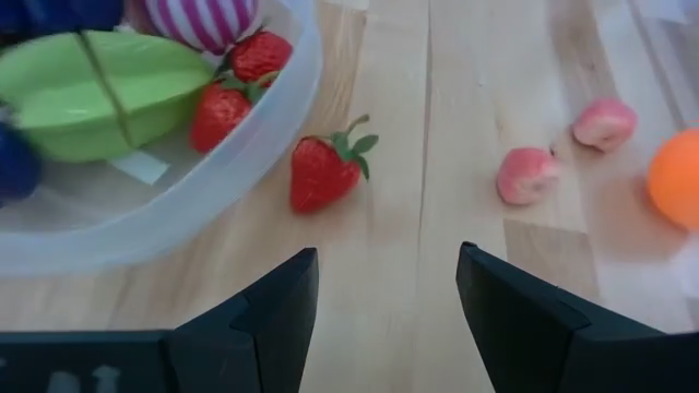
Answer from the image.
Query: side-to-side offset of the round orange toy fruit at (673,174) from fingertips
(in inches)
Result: right: 5.8in
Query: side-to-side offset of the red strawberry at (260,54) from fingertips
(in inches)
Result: left: 2.2in
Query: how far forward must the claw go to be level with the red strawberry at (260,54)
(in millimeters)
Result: 89mm
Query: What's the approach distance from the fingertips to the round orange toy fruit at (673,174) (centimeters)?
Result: 7.2cm
